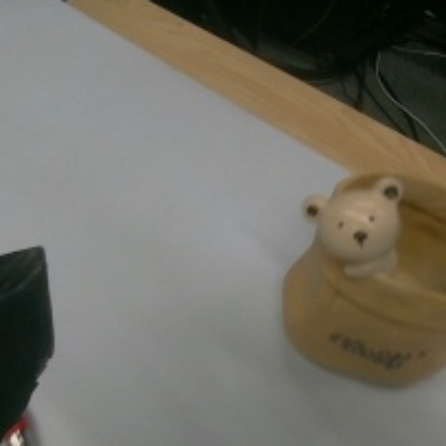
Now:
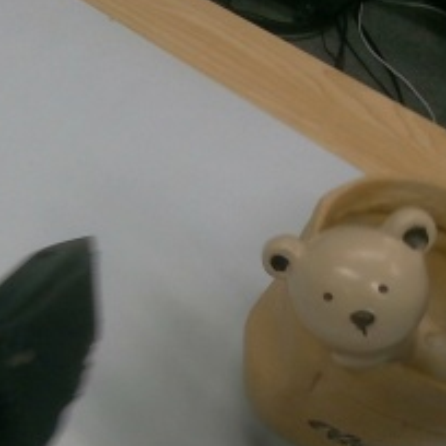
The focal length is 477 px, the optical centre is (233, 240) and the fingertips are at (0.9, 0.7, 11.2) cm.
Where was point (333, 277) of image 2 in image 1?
[344, 215]
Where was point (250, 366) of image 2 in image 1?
[287, 311]
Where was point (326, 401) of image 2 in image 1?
[341, 313]
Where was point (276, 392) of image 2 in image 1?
[307, 318]
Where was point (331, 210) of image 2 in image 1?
[345, 188]
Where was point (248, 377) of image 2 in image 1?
[286, 320]
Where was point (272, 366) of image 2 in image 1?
[303, 301]
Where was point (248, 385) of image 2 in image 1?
[286, 326]
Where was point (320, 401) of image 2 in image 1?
[337, 314]
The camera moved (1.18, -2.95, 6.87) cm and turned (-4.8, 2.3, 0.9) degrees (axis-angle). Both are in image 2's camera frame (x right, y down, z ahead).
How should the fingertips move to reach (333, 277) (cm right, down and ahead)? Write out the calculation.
In image 1: (344, 215)
Lens distortion: small
Without the rotation = (344, 215) rotated by (4.8, -2.3, -0.9) degrees = (324, 173)
Parallax in y = 173 − 277 = -104 px
Pixels from centre = 173 − 240 = -67 px
Depth = (focal length × move down − pixels from centre × move ahead) ÷ parallax = (477 × (-2.95) − (-67) × 6.87) ÷ (-104) = (-1407.15 − (-460.29)) ÷ (-104) = -946.86 ÷ (-104) = 9.1 cm
Right of the camera = (x − centre x) × depth ÷ focal length = (333 − 233) × 9.1 ÷ 477 = 1.9 cm
Down from the camera = (y − centre y) × depth ÷ focal length = (277 − 240) × 9.1 ÷ 477 = 0.7 cm
From the fingertips = (right, down, depth) − fingertips = (1.9, 0.7, 9.1) − (0.9, 0.7, 11.2) = (1.0, 0.0, -2.1) cm
If I closed now, would that point be between the fingertips? yes
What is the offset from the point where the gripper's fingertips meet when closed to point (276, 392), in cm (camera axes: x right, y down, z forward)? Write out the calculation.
In image 1: (307, 318)
Lens distortion: small
Without the rotation = (307, 318) rotated by (4.8, -2.3, -0.9) degrees = (288, 276)
Parallax in y = 276 − 392 = -116 px
Pixels from centre = 276 − 240 = 36 px
Depth = (focal length × move down − pixels from centre × move ahead) ÷ parallax = (477 × (-2.95) − 36 × 6.87) ÷ (-116) = (-1407.15 − 247.32) ÷ (-116) = -1654.47 ÷ (-116) = 14.3 cm
Right of the camera = (x − centre x) × depth ÷ focal length = (276 − 233) × 14.3 ÷ 477 = 1.3 cm
Down from the camera = (y − centre y) × depth ÷ focal length = (392 − 240) × 14.3 ÷ 477 = 4.6 cm
From the fingertips = (right, down, depth) − fingertips = (1.3, 4.6, 14.3) − (0.9, 0.7, 11.2) = (0.4, 3.9, 3.1) cm
If I closed now, would that point be between the fingertips? no
